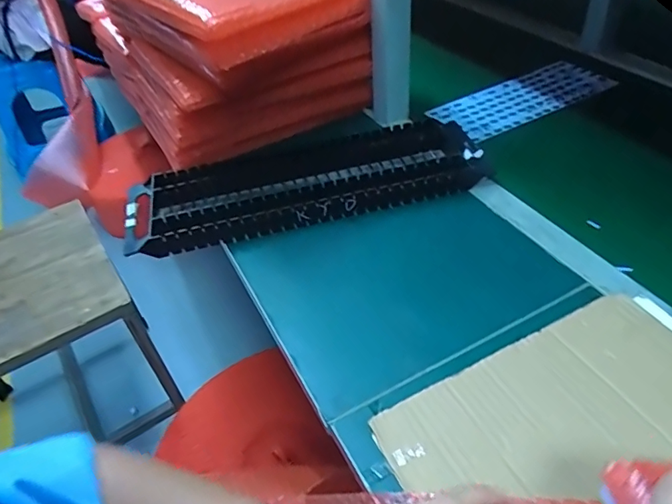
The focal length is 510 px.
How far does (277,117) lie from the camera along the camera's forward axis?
2.415ft

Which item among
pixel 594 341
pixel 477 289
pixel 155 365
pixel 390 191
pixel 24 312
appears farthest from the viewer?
pixel 155 365

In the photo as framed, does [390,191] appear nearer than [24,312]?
Yes

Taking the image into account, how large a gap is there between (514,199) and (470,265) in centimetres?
11.6

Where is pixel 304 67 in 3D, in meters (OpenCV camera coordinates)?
(-0.043, -0.249, 0.686)

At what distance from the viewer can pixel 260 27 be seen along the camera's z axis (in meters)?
0.595

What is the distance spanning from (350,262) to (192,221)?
19.4 cm

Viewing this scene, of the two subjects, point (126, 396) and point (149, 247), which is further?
point (126, 396)

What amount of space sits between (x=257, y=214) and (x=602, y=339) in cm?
38.9

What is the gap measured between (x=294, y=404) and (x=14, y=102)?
6.347ft

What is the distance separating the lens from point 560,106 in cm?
80.1

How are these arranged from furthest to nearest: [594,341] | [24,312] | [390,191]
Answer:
[24,312] > [390,191] > [594,341]

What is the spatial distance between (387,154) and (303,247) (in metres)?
0.195

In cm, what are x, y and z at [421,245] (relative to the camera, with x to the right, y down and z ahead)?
(10.2, -0.7, 60.3)

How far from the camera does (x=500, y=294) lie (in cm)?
53.7

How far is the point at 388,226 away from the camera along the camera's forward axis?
0.622 m

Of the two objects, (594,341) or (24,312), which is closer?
(594,341)

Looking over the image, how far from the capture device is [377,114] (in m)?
0.787

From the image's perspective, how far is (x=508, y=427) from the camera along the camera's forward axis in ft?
1.398

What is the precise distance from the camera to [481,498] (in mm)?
360

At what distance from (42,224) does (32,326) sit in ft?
0.961

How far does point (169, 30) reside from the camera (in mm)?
618

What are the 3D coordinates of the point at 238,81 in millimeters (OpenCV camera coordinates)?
(-119, -207, 618)
